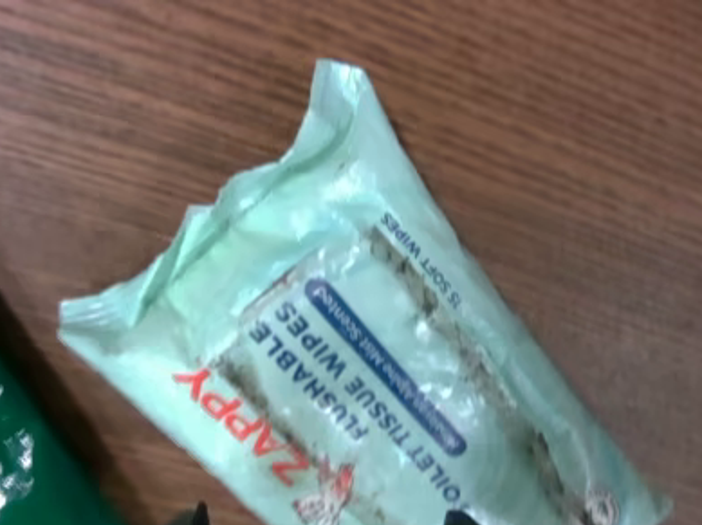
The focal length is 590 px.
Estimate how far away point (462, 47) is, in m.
0.130
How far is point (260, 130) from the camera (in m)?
0.127
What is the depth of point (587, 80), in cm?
13.5
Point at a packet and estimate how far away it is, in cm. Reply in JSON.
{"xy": [316, 343], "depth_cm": 12.7}
